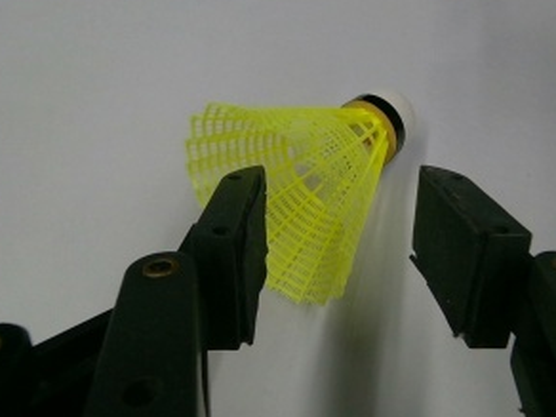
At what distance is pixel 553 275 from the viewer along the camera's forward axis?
66 mm

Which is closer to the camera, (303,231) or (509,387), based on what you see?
(509,387)

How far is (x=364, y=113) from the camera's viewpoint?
13.8 centimetres

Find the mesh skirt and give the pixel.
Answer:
(311, 191)

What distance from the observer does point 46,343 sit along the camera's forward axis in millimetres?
69

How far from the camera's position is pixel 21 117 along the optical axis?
0.651 feet

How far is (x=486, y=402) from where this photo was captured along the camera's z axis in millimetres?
117

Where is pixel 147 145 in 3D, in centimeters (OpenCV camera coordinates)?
(-5.5, -2.7, 18.1)

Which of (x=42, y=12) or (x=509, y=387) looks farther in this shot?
(x=42, y=12)

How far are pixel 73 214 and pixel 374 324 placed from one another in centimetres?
12.2

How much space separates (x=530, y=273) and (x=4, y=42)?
0.265 metres

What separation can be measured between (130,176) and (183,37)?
3.41 inches

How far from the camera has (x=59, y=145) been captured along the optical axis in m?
0.187

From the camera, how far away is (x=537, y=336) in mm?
68

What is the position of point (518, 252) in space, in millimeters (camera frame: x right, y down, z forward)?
(43, 8, 71)

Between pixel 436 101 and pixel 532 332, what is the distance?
0.128 m

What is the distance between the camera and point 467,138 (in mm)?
163
